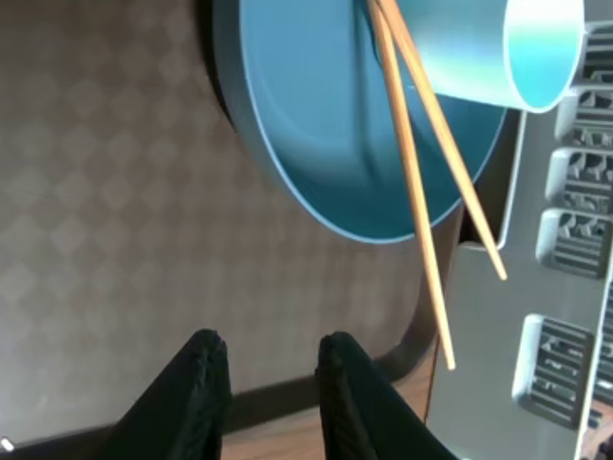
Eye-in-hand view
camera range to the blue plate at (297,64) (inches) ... 10.6
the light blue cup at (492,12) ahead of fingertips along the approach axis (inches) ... 6.6
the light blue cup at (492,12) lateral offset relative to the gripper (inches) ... 3.8 to the right
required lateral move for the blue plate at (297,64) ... right
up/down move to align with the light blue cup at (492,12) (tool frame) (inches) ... 1.2 up
